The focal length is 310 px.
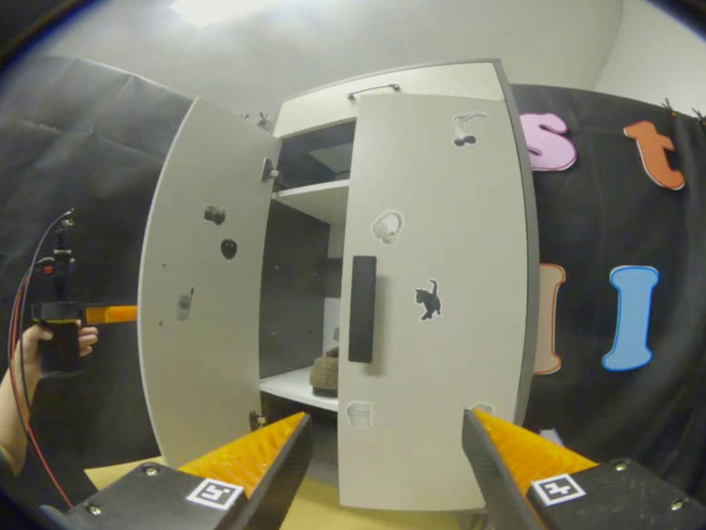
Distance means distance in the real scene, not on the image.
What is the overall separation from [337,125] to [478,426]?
640 millimetres

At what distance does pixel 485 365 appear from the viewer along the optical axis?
347 millimetres

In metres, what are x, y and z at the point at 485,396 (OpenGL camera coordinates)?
(0.174, -0.198, -0.337)

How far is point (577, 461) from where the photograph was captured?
0.209ft

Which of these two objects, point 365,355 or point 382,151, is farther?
point 382,151

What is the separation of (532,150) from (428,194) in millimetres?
513

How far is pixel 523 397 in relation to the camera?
0.324 metres

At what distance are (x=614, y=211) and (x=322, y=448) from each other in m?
1.004

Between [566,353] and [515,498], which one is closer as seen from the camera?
[515,498]

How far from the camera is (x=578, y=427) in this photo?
1.731 ft

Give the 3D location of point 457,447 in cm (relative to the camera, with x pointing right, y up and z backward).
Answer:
(14.2, -29.2, -33.3)

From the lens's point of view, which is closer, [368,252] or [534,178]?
[368,252]

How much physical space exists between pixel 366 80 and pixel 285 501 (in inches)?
29.59

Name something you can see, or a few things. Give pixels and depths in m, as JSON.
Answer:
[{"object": "dark handle", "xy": [362, 309], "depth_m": 0.395}, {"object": "white shoe cabinet", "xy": [402, 88], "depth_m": 0.515}]

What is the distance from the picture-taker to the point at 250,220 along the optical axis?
563 millimetres

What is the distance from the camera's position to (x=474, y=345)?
0.357 meters

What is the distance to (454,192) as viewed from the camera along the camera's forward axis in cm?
40.6

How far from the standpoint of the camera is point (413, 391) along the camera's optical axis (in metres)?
0.376
